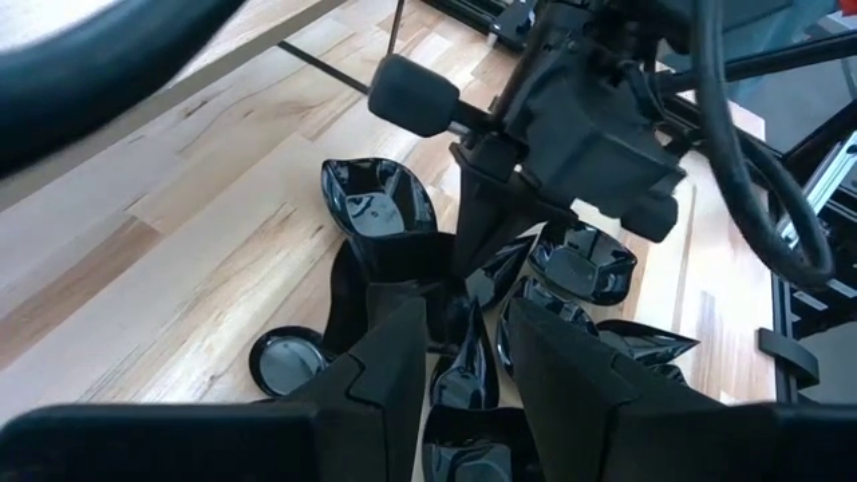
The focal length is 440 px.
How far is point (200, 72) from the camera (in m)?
0.211
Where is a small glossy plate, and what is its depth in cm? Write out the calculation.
Pixel: (584, 263)
Edge pixels: (535, 244), (629, 279)
Apparent span = √((629 − 535)² + (279 − 244)²) = 100 px
Physical span ≈ 8.9 cm
Depth = focal length × physical span ÷ apparent span = 440 × 8.9 ÷ 100 = 39.2 cm
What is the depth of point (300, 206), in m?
0.357
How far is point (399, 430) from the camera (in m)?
0.069
